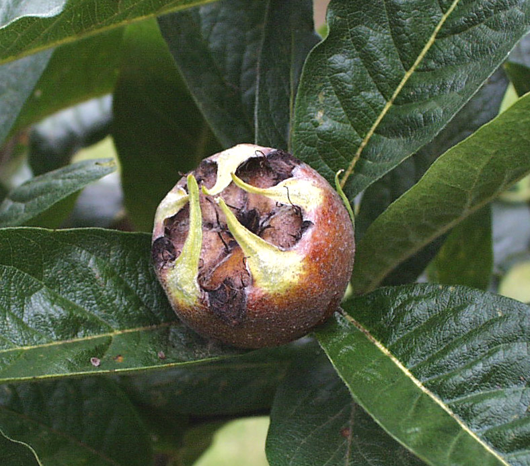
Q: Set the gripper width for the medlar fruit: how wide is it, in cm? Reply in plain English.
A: The physical width of the medlar fruit comes out to 3.3 centimeters.
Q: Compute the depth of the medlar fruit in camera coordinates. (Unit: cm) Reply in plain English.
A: In this image, the depth of the medlar fruit is roughly 16.1 centimeters.
